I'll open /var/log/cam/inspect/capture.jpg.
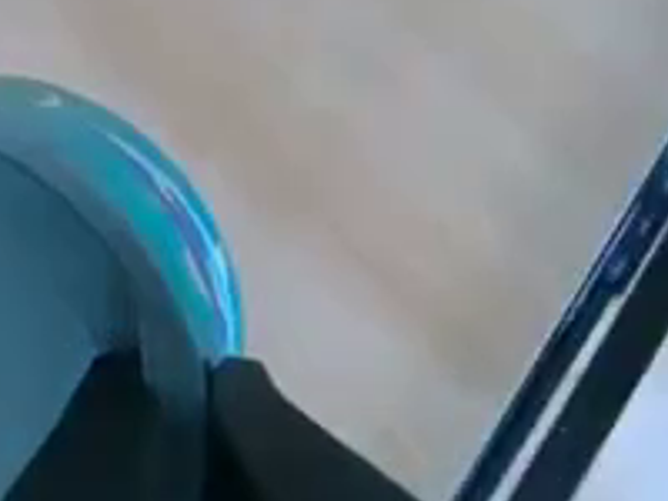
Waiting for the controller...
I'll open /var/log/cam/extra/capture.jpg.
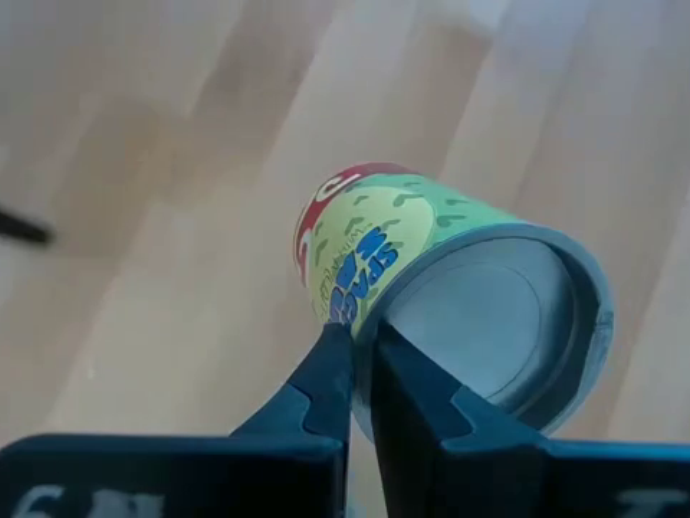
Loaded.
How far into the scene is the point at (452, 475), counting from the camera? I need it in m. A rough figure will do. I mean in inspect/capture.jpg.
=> 0.26
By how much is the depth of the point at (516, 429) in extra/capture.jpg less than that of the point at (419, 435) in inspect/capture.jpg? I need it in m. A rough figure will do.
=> 0.19
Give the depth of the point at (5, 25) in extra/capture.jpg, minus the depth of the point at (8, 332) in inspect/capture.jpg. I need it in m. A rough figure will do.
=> 0.14
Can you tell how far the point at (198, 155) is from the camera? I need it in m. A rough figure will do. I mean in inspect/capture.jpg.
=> 0.24
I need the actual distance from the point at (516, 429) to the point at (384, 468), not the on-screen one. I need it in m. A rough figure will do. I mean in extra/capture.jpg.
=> 0.03
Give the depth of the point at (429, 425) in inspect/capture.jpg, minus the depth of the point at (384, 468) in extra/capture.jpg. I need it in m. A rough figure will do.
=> 0.17
